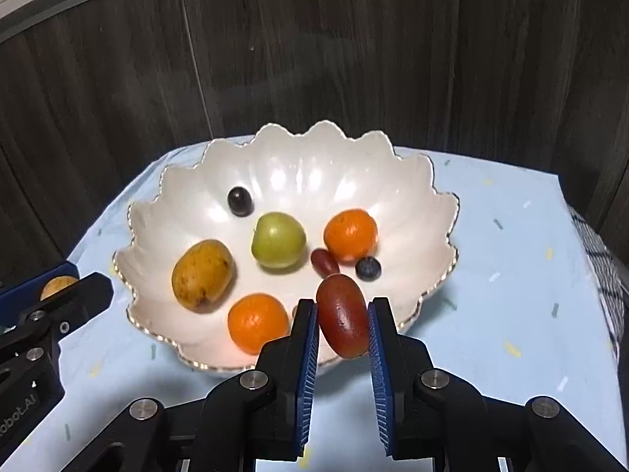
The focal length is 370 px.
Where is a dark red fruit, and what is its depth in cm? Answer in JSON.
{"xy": [343, 315], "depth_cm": 11.1}
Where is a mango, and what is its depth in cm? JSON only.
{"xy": [202, 275], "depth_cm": 27.2}
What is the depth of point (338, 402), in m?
0.230
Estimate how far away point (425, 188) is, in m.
0.319
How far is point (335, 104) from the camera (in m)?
0.598
